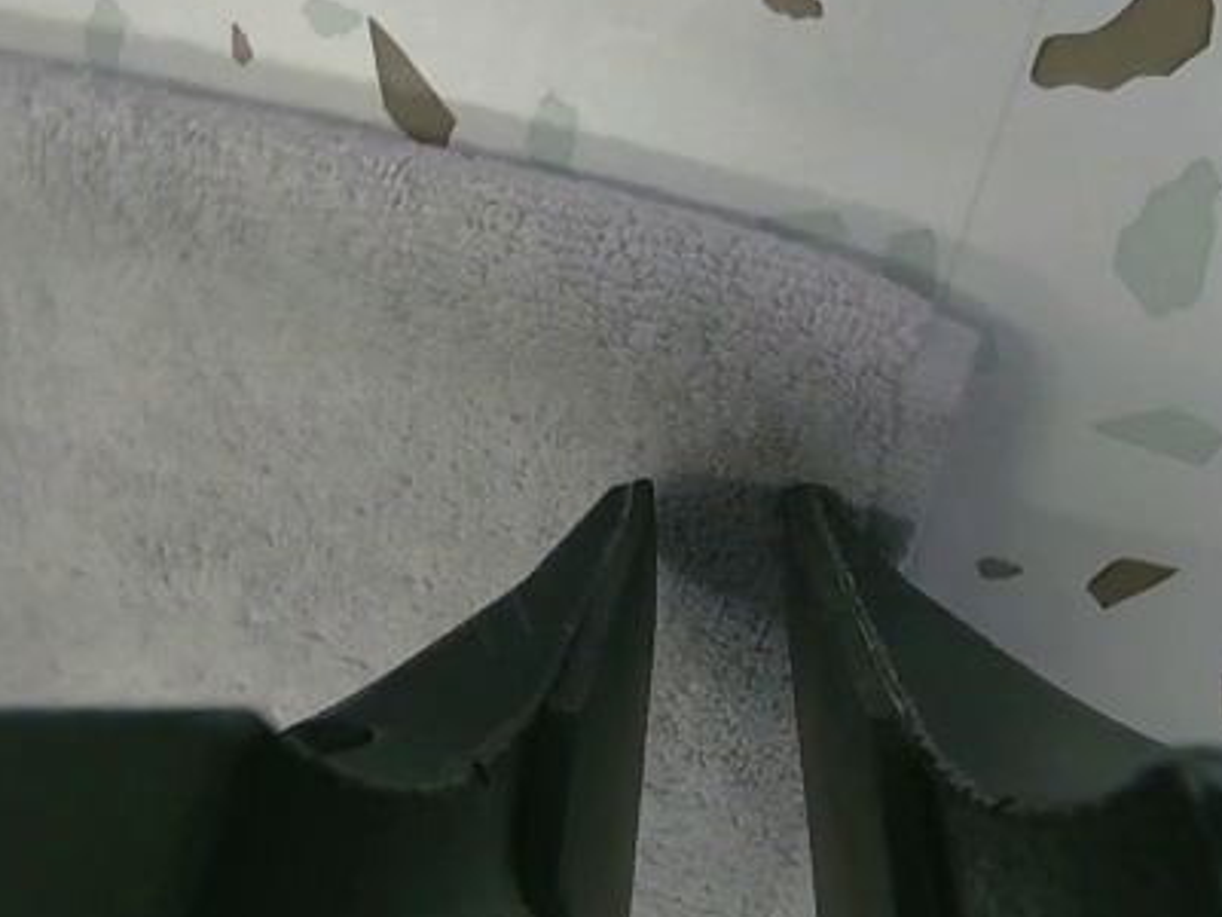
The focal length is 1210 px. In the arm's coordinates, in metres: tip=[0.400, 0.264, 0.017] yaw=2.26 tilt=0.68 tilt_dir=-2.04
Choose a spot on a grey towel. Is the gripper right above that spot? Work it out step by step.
Grey towel: at (145, 395)
Spot straight below the gripper: (731, 500)
Gap right in the image: about -0.093 m
Gap up in the image: about 0.004 m
Image right, in the arm's axes = (cos(yaw), sin(yaw)) = (cos(2.26), sin(2.26)) = (-0.636, 0.772)
Image up, in the arm's axes = (-sin(yaw), cos(yaw)) = (-0.772, -0.636)
Move = gap right * image right + gap up * image up = -0.093 * (-0.636, 0.772) + 0.004 * (-0.772, -0.636) = (0.056, -0.074) m
New position = tip + move = (0.400, 0.264) + (0.056, -0.074) = (0.456, 0.190) m
Length of the move = sqrt(0.056^2 + (-0.074)^2) = 0.093 m
Lined up (within 0.02 m)? 0.093 >= 0.02, so no
